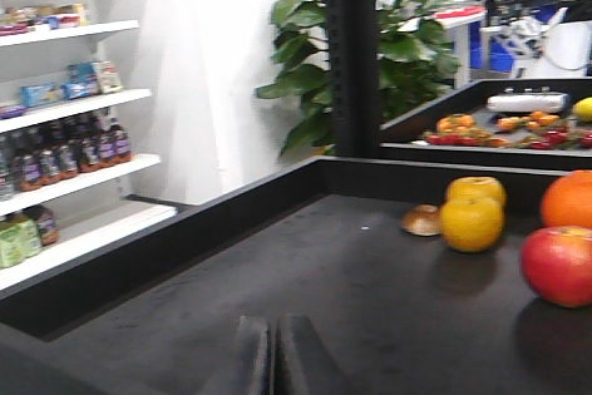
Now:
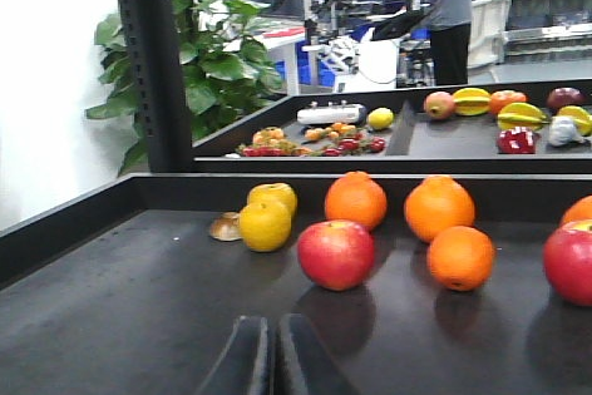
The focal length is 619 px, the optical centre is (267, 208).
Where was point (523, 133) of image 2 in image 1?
out of view
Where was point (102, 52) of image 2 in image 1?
[275, 31]
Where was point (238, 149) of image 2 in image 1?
[424, 136]
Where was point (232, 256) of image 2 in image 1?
[430, 253]
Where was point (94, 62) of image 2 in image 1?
[267, 41]
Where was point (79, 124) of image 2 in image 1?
[248, 103]
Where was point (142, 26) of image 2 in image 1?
[343, 3]
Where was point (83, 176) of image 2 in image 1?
[246, 154]
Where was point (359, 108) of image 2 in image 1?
[563, 96]
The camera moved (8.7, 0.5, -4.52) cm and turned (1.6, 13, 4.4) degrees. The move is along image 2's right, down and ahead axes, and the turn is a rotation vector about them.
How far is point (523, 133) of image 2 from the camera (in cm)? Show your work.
Match in image 1: out of view, so can't triangulate
Depth ≈ 117.9 cm
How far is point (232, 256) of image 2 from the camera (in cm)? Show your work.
Match in image 1: (430, 253)
Lens distortion: small
Without the rotation = (430, 253) rotated by (-1.6, -13, -4.4) degrees = (290, 262)
Shift in x = 290 − 232 = 58 px
Pixels from centre = 290 − 267 = 23 px
Depth = (focal length × move right − pixels from centre × move ahead) ÷ shift = (619 × 8.7 − 23 × (-4.52)) ÷ 58 = (5385.3 − (-103.96)) ÷ 58 = 5489.26 ÷ 58 = 94.6 cm
